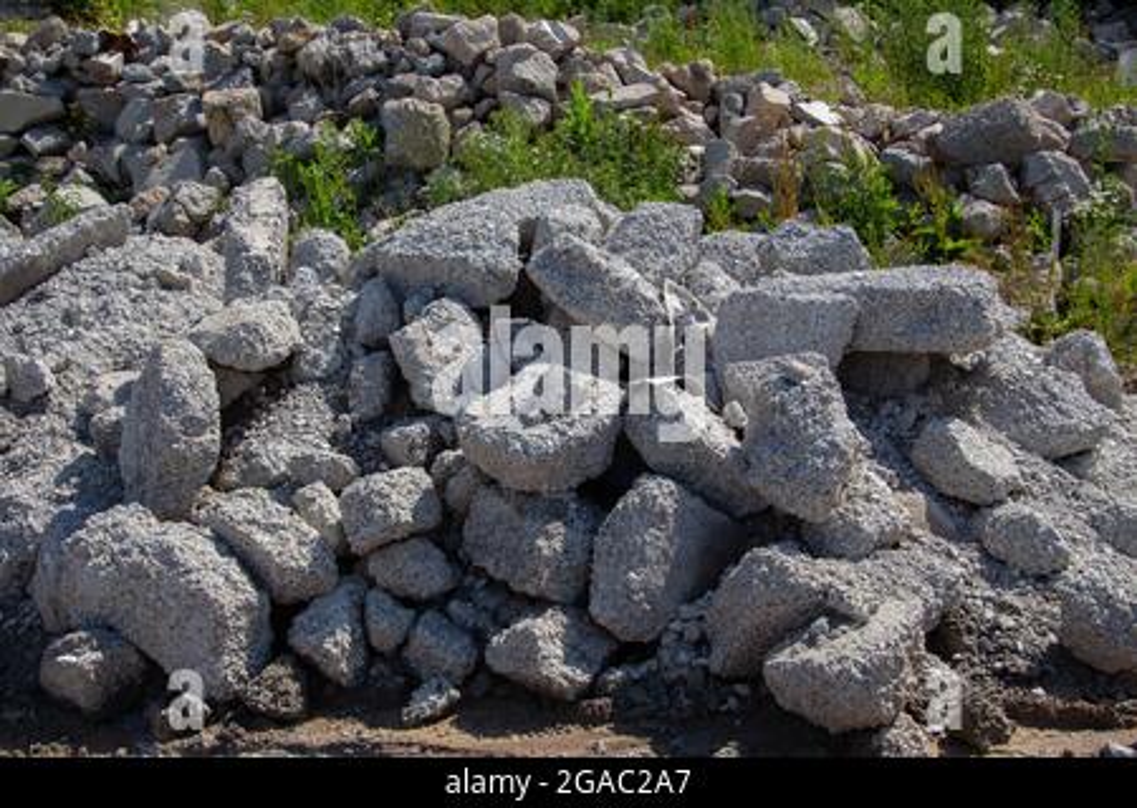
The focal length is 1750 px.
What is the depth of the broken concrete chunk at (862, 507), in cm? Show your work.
Edges: (815, 554), (889, 484)
Physical span ≈ 27.3 cm
Span in the image = √((889 − 815)² + (554 − 484)²) = 102 px
Depth = focal length × physical span / span in the image = 1750 × 27.3 / 102 = 468.4 cm
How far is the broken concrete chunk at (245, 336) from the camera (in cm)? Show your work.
Edges: (189, 336), (301, 336)
Physical span ≈ 32.8 cm
Span in the image = 301 − 189 = 112 px
Depth = focal length × physical span / span in the image = 1750 × 32.8 / 112 = 512.5 cm
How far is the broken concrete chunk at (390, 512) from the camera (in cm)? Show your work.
Edges: (341, 526), (436, 491)
Physical span ≈ 27.8 cm
Span in the image = √((436 − 341)² + (526 − 491)²) = 101 px
Depth = focal length × physical span / span in the image = 1750 × 27.8 / 101 = 481.7 cm
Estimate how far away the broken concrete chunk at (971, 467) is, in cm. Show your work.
Edges: (918, 432), (1011, 494)
Physical span ≈ 31.5 cm
Span in the image = √((1011 − 918)² + (494 − 432)²) = 112 px
Depth = focal length × physical span / span in the image = 1750 × 31.5 / 112 = 492.2 cm
